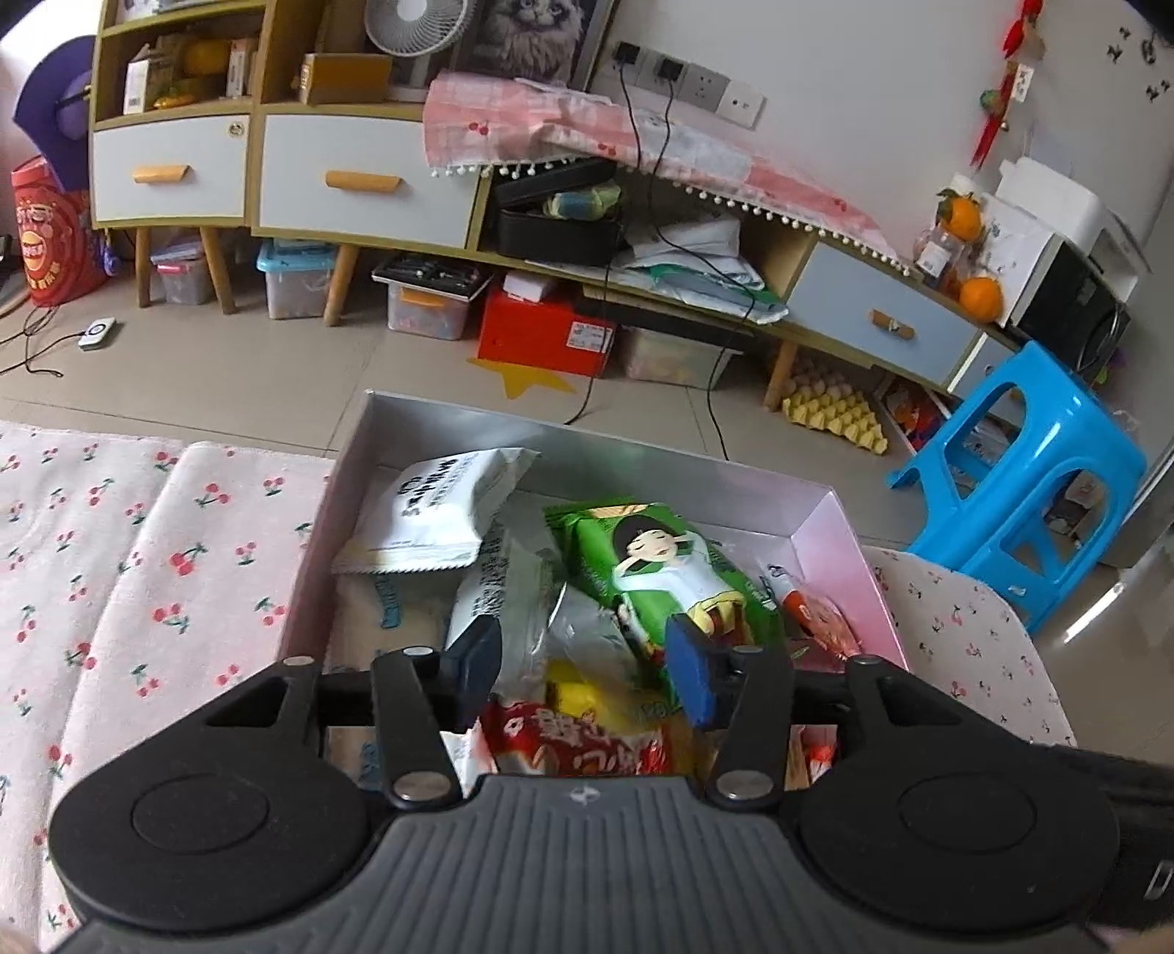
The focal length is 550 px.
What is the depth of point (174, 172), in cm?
57.3
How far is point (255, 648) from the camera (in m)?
0.174
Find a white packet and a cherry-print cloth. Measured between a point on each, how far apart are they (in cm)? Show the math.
White packet: at (507, 584), depth ≈ 19.0 cm
Cherry-print cloth: at (148, 568), depth ≈ 17.6 cm
Difference in the image plane ≈ 15.7 cm
Depth difference = 19.0 - 17.6 = 1.4 cm
Distance = √(difference in the image plane² + depth difference²) = √(15.7² + 1.4²) = 15.8 cm
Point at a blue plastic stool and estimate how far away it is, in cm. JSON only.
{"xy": [972, 534], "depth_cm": 72.5}
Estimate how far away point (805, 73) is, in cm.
76.3
